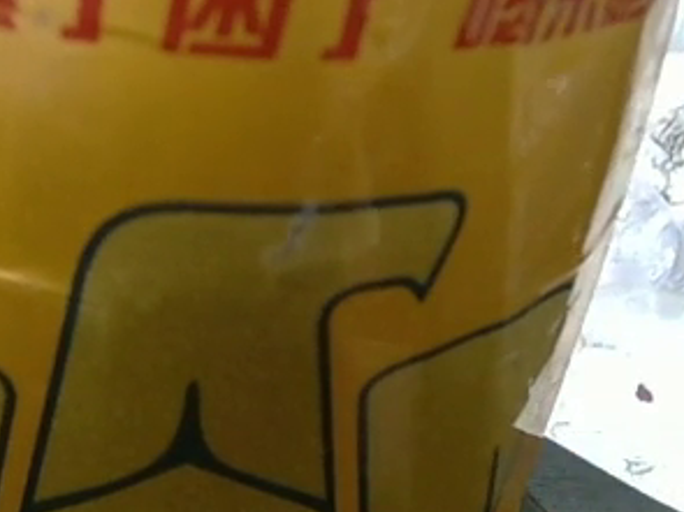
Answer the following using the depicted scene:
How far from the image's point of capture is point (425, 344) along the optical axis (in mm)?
67

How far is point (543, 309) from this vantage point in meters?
0.073

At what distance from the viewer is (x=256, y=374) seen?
6.3 centimetres

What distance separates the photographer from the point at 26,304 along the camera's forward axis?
0.192ft

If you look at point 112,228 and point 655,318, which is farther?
point 655,318

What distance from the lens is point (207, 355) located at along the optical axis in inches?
2.43

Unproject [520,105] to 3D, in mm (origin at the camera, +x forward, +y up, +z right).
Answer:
(62, 10, 12)

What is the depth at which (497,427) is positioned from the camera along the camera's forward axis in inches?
3.02

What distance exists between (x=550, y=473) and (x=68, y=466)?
0.052 metres

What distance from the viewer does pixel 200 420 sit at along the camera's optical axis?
2.52 inches

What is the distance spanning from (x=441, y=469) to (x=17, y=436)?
33 mm

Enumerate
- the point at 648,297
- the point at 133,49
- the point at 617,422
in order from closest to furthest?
the point at 133,49
the point at 617,422
the point at 648,297

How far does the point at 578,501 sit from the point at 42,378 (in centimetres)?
5.3

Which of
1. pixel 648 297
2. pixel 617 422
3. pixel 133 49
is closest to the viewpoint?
pixel 133 49

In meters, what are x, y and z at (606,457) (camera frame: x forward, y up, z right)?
(0.407, -0.088, 0.115)

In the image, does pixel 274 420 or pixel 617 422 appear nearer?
pixel 274 420

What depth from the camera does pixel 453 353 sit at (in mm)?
69

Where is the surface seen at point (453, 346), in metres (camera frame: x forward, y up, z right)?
(0.069, -0.007, 0.008)

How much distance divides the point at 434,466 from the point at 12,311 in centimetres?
3.5

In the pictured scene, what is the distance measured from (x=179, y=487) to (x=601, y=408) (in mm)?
376

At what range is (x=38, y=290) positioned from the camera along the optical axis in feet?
0.191

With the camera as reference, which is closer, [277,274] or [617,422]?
[277,274]
